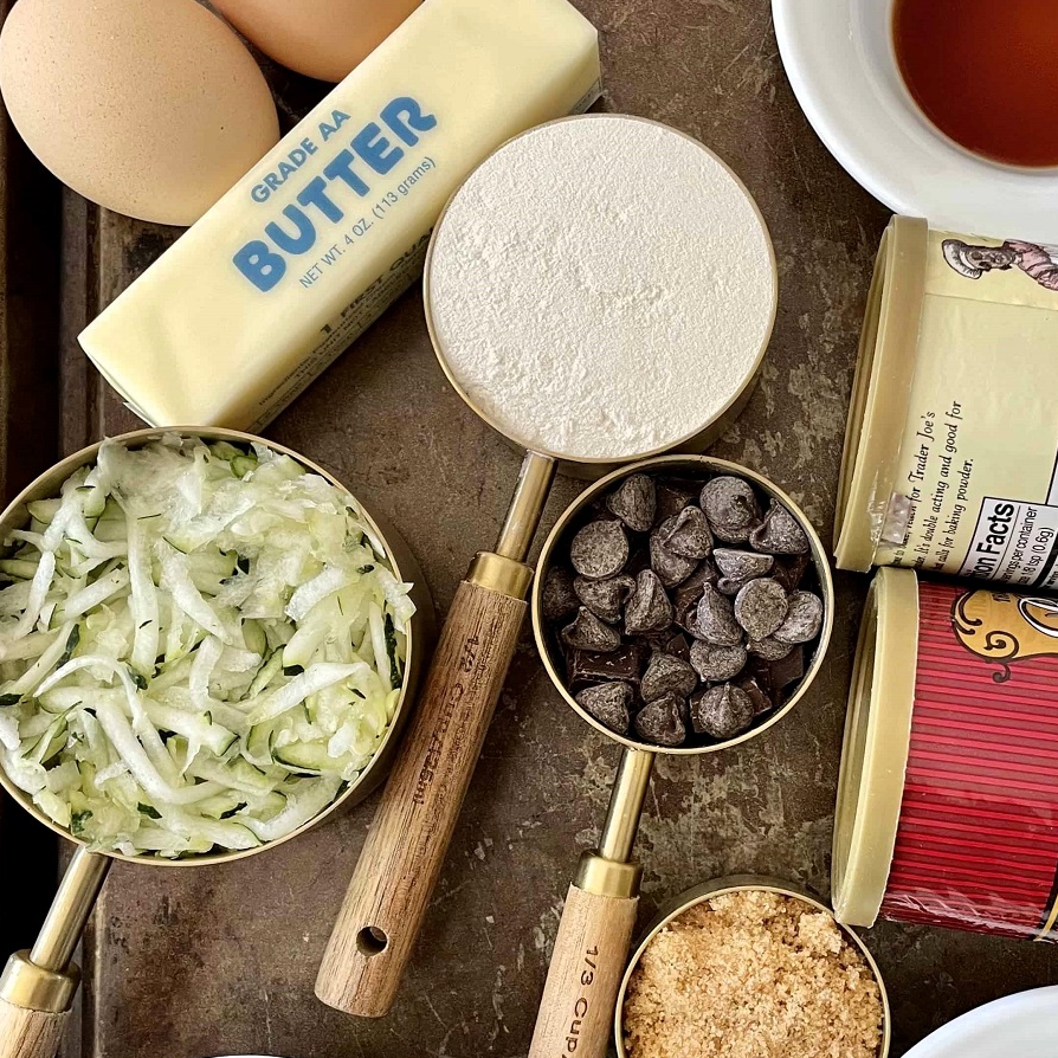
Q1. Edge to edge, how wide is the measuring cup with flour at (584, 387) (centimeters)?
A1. The estimated width of the measuring cup with flour at (584, 387) is 5.8cm.

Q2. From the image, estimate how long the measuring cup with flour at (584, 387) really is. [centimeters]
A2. A ruler laid along the measuring cup with flour at (584, 387) would read about 18.8cm.

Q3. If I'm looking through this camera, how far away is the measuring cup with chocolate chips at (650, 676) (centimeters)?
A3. The distance between the lens and the measuring cup with chocolate chips at (650, 676) is 32.7cm.

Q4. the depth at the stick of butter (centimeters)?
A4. The range from the camera to the stick of butter is 33.1cm.

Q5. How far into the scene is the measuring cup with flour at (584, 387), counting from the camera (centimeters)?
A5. From the viewpoint of this photo, the measuring cup with flour at (584, 387) is 32.5cm away.

